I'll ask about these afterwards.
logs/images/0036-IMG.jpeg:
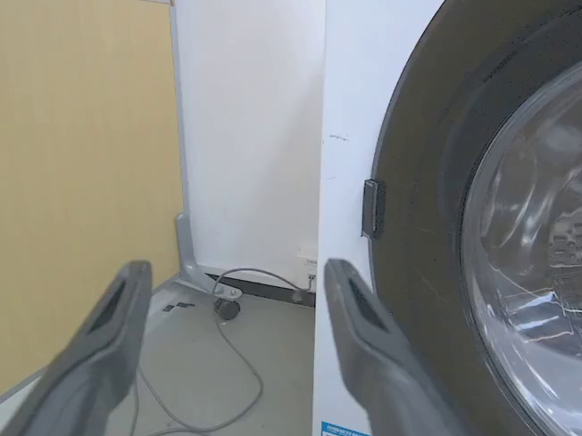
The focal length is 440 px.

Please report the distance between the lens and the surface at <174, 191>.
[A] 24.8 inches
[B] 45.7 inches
[B]
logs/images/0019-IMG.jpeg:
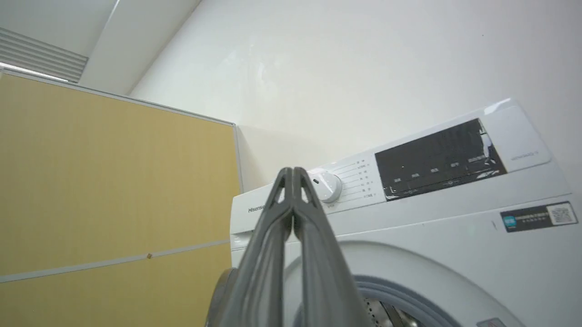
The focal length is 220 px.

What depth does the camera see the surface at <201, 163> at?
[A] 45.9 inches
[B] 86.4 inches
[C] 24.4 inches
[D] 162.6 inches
[A]
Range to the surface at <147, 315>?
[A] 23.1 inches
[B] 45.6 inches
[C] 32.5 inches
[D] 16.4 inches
[C]
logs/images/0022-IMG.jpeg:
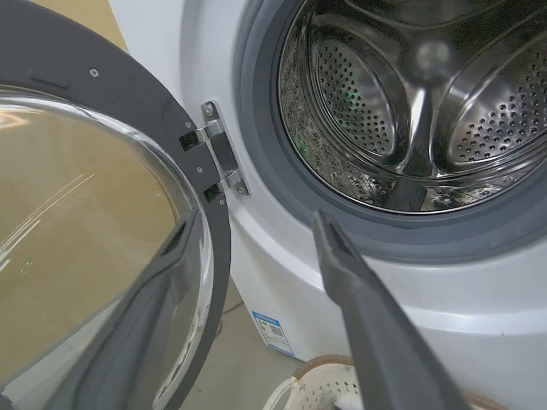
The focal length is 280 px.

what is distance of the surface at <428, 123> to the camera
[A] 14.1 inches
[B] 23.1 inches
[B]
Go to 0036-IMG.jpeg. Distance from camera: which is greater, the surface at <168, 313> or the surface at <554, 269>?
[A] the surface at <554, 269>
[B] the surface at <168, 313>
[B]
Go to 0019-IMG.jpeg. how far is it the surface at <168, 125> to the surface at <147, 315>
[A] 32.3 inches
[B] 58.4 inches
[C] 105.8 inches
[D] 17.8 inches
[A]
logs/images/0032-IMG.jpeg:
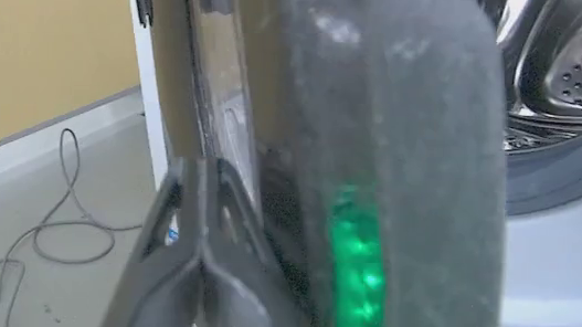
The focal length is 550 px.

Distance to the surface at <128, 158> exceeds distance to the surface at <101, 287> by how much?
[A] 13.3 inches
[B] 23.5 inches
[A]
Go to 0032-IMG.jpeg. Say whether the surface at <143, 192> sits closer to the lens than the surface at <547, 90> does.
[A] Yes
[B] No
[B]
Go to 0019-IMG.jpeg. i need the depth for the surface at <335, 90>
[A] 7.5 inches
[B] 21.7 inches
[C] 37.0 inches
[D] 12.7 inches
[C]
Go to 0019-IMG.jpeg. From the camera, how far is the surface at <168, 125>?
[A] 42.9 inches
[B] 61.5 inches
[A]
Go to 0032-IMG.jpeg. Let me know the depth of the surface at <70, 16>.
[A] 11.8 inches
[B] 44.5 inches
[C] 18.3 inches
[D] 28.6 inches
[B]
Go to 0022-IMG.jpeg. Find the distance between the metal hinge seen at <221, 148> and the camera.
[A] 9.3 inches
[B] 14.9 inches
[B]
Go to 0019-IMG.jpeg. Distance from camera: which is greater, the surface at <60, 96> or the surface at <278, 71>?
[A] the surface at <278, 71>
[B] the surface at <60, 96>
[A]
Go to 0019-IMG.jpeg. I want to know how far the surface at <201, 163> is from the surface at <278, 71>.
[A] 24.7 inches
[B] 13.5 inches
[A]
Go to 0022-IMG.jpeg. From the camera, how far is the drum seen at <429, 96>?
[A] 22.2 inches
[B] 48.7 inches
[A]
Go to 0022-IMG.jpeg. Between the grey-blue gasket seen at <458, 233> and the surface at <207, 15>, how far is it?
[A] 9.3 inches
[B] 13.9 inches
[B]
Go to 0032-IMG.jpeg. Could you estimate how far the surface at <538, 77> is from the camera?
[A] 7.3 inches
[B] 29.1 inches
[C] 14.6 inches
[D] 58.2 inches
[B]
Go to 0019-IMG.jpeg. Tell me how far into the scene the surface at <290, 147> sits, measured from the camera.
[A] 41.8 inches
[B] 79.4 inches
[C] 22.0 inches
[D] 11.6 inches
[A]
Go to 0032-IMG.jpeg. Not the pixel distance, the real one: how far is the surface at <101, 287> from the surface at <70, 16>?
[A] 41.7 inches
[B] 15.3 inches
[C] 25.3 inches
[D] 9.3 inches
[C]
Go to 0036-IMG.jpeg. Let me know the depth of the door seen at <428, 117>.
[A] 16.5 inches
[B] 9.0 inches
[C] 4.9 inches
[A]
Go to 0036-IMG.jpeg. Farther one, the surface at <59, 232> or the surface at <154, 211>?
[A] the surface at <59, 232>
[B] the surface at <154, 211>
[B]
